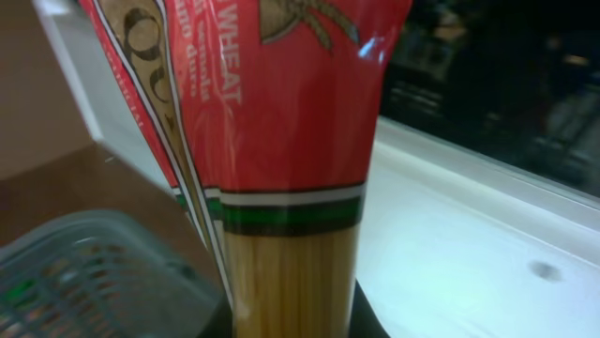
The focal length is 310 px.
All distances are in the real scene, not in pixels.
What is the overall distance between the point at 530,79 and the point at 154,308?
20.77 inches

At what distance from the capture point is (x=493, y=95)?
11.35 inches

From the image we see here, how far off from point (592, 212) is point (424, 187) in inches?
5.19

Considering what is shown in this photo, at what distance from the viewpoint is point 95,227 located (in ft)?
1.183

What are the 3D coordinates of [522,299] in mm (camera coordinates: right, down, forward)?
(231, 135, 309)

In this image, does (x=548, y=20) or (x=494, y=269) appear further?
(x=494, y=269)

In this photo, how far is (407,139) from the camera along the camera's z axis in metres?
0.319

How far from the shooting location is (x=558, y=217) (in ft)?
0.853

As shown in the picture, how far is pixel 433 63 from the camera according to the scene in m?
0.310

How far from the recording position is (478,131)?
0.306 meters

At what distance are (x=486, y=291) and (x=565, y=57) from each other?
24.1 cm

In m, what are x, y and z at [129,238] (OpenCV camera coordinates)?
(-0.193, 0.082, 0.349)

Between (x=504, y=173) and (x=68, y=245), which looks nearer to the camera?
(x=504, y=173)

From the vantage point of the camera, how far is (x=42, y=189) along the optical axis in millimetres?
761

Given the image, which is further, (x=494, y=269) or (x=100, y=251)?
(x=100, y=251)

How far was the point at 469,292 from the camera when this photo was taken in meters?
0.346

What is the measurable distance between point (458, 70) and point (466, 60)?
0.036 ft

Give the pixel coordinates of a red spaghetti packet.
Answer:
(280, 141)
